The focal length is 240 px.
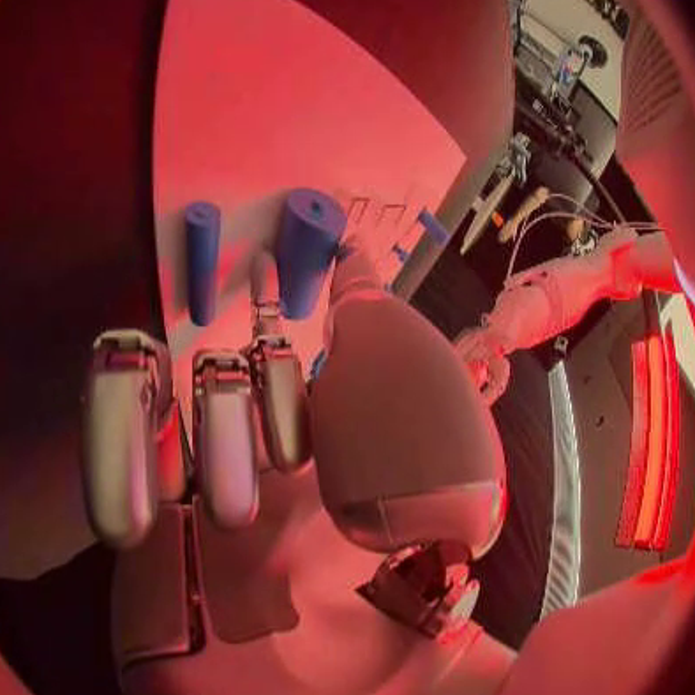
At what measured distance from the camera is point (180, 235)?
0.080m

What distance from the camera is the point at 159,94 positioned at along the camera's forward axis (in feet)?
0.132

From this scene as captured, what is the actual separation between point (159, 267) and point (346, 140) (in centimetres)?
11.4

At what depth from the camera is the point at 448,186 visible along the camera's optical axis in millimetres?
315

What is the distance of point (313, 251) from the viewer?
0.378ft

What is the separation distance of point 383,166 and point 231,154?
4.87 inches

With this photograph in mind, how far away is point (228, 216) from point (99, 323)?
7.6cm

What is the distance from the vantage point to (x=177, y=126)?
2.03 inches

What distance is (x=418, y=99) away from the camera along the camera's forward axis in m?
0.133

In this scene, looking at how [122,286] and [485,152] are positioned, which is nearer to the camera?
[122,286]

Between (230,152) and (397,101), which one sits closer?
(230,152)

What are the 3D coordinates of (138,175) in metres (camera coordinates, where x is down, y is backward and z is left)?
(-0.048, -0.052, 0.071)

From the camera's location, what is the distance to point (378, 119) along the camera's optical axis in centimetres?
12.2

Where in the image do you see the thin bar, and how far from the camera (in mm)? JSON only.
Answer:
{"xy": [201, 254], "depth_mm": 78}

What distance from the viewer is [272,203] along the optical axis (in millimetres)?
110

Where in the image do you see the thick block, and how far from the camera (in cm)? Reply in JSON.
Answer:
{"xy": [307, 249], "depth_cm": 11.4}

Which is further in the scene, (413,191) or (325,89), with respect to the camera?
(413,191)

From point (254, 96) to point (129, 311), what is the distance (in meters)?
0.096

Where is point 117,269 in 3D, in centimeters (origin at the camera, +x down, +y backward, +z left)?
(-2.5, -6.5, 9.4)
